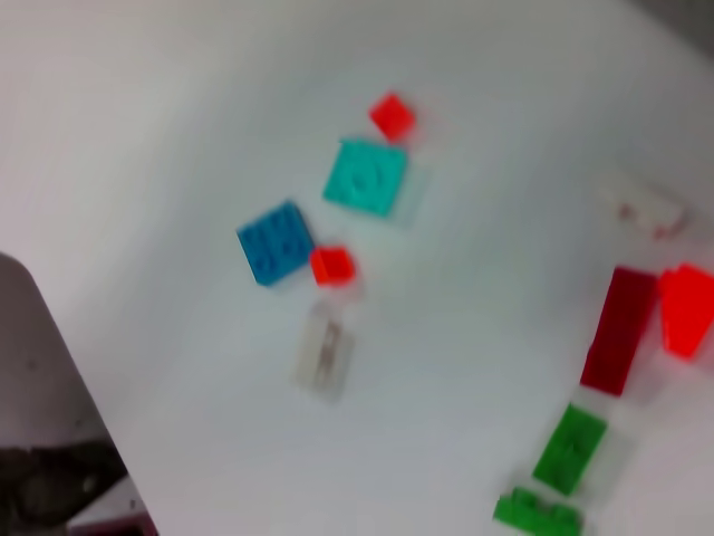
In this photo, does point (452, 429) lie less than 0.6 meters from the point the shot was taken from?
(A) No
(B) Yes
B

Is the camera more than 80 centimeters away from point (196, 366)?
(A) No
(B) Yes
A

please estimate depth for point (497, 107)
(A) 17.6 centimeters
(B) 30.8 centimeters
B

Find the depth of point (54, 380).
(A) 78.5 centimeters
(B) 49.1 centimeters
A

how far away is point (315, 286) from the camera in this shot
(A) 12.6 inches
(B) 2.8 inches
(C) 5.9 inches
A

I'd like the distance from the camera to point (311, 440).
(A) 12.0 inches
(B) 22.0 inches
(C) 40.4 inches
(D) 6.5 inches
A

